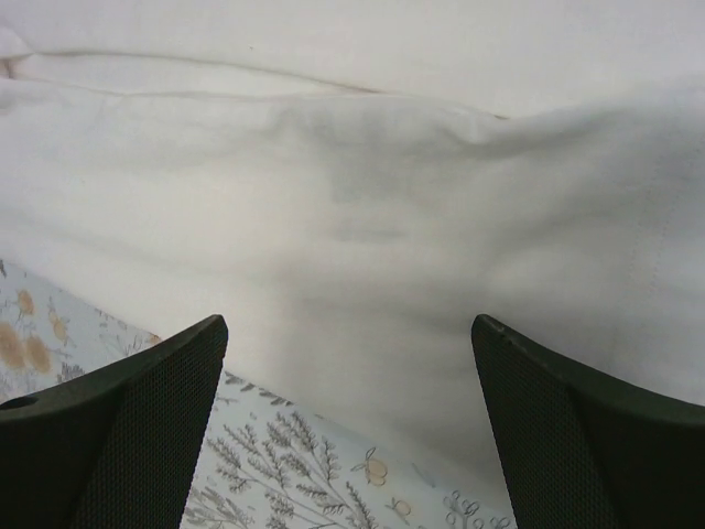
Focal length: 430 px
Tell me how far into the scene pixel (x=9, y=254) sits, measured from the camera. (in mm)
293 mm

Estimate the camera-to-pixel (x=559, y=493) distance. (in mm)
87 mm

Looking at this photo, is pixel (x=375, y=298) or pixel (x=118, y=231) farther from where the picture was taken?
pixel (x=118, y=231)

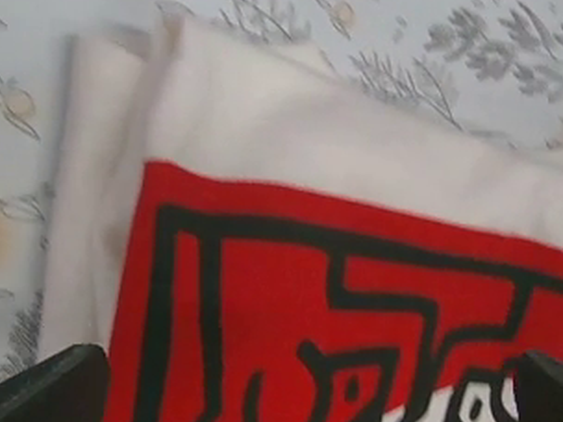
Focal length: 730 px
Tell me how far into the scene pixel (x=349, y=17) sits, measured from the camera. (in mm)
265 mm

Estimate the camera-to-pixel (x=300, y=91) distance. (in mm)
231 mm

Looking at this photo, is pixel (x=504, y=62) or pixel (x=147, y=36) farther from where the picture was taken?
pixel (x=504, y=62)

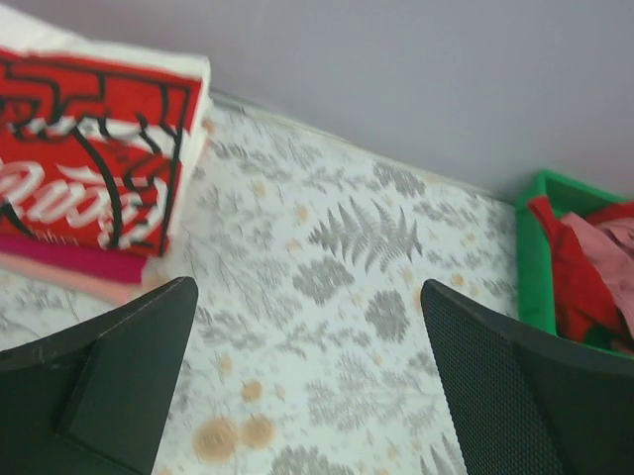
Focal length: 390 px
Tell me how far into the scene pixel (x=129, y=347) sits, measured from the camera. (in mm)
96 mm

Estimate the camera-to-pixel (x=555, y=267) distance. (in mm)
489 mm

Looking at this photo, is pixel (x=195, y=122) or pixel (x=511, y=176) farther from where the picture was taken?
pixel (x=511, y=176)

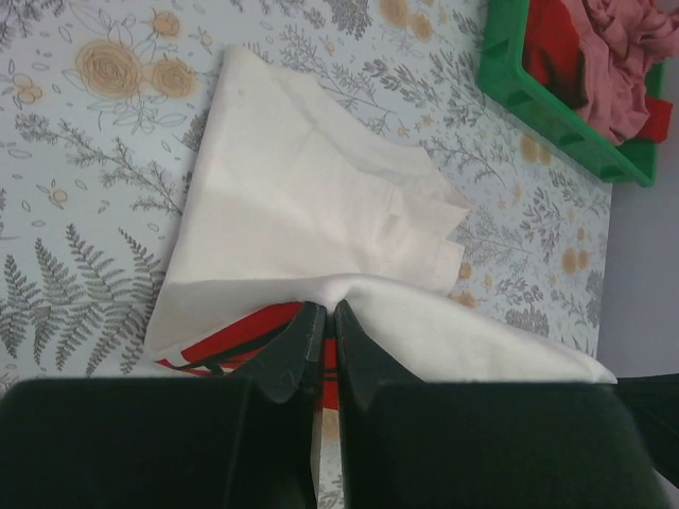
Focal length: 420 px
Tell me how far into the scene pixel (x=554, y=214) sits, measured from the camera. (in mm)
583 mm

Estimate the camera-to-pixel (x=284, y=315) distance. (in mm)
153 mm

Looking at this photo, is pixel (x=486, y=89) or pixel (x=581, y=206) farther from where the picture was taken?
pixel (x=581, y=206)

